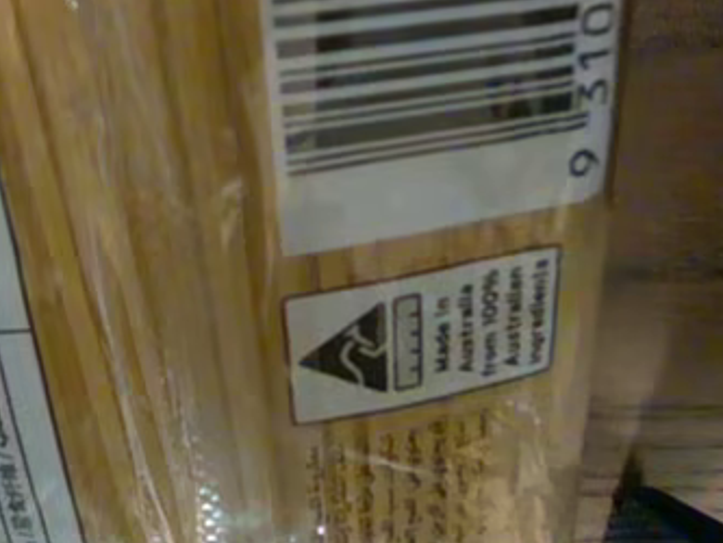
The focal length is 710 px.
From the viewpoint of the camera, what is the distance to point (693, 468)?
0.10 meters

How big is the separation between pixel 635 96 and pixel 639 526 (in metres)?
0.05

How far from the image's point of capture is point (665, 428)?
0.10 metres

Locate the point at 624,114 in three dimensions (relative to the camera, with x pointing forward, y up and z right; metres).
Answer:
(0.081, 0.017, 0.027)

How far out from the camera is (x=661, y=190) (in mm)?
85

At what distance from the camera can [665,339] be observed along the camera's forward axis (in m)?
0.09

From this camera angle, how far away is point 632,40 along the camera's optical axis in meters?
0.08

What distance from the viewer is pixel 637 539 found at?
0.10 meters

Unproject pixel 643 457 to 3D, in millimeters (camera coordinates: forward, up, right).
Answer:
(100, -25, 36)

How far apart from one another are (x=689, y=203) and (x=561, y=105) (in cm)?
3.5

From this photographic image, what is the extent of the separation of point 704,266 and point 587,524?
0.04 meters

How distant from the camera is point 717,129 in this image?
8.3cm

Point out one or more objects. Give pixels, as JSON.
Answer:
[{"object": "packet", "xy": [196, 300]}]

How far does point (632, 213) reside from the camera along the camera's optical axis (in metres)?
0.09
